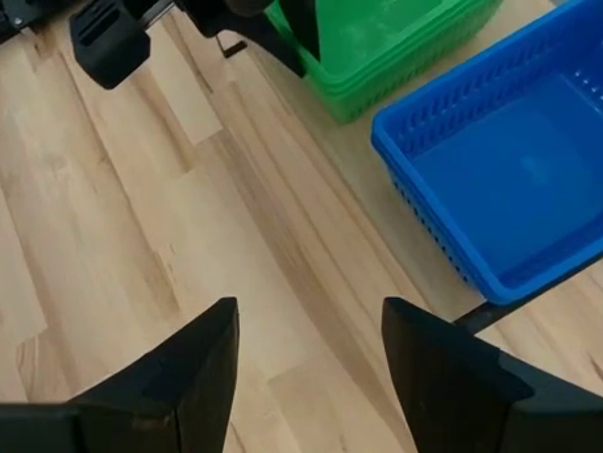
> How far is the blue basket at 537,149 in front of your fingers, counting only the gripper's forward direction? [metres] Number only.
0.169
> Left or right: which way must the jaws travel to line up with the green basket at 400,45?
right
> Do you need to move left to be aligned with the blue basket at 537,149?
no
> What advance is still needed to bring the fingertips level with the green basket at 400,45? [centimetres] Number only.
18.1
